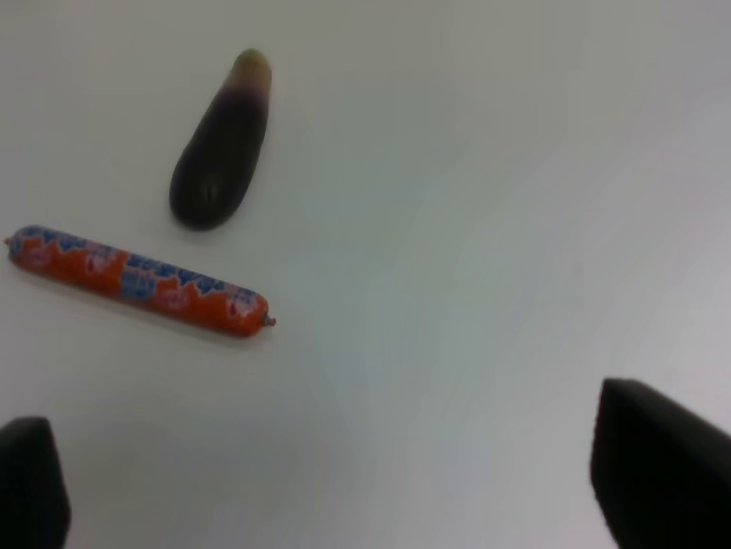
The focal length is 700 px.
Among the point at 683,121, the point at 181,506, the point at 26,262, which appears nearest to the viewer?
the point at 181,506

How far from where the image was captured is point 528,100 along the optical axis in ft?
1.63

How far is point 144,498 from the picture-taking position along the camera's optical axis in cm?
35.9

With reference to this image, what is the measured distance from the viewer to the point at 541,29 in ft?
1.76

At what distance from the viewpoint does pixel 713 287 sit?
41.7 cm

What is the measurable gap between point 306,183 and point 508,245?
0.14 m

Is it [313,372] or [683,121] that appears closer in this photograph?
[313,372]

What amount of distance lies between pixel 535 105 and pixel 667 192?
0.11 metres

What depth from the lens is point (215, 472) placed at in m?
0.36

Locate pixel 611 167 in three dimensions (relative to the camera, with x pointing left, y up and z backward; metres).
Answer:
(-0.158, 0.080, -0.465)

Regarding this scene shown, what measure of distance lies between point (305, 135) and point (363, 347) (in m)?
0.17

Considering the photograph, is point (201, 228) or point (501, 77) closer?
point (201, 228)

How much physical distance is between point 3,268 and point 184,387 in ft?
0.48

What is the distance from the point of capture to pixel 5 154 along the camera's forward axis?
0.48m

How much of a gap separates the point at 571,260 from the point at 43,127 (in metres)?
0.37

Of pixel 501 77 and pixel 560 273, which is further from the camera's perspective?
pixel 501 77

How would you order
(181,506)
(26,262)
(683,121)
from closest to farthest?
(181,506) < (26,262) < (683,121)

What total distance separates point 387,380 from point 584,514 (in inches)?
4.74

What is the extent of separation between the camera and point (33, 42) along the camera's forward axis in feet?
1.77

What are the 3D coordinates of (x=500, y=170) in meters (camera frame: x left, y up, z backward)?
(-0.085, 0.078, -0.465)

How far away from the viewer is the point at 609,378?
0.39m

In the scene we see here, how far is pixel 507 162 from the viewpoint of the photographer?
0.47 meters

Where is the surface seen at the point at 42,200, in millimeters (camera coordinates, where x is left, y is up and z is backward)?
(214, 57, -460)
